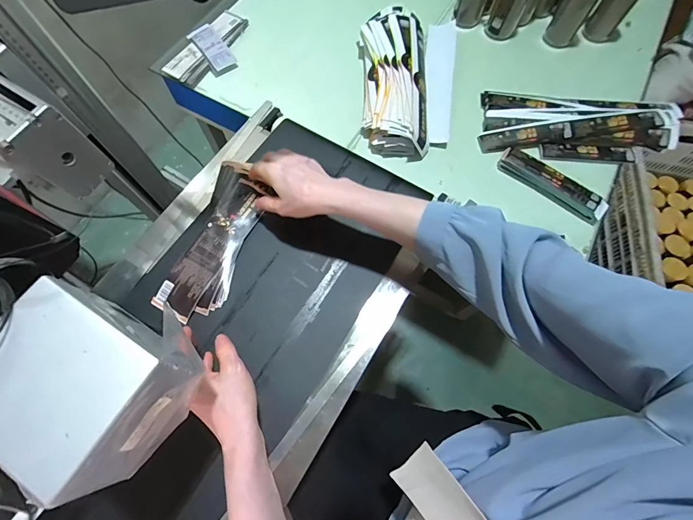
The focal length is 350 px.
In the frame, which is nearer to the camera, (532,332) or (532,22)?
(532,332)

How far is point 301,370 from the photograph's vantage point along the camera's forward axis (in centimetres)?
47.7

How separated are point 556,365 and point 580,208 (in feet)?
1.367

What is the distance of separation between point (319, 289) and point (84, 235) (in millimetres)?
1055

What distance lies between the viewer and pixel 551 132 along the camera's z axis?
2.332 ft

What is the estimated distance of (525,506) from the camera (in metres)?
0.294

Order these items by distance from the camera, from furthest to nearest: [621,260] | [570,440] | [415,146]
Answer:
[621,260]
[415,146]
[570,440]

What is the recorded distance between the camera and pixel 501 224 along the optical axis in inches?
15.60

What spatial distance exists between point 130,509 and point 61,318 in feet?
1.008

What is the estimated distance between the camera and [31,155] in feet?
1.254

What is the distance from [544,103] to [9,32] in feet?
2.863

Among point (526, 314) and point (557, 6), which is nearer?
point (526, 314)

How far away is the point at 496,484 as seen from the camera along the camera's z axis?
1.082ft

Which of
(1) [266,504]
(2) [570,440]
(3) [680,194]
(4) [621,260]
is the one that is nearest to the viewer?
(2) [570,440]

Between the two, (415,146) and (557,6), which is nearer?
(415,146)

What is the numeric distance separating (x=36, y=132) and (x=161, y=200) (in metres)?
0.367

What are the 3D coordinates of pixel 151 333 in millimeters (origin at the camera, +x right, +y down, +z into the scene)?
(-157, 59, 274)

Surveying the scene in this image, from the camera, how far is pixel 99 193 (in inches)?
46.64

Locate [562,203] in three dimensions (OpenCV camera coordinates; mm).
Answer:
(403, -107, 672)

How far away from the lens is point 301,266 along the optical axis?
1.719ft

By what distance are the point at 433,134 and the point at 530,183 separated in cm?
20.7

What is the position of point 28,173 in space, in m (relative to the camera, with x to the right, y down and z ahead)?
(-0.384, -0.105, 0.396)

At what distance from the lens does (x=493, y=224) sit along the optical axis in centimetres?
39.7
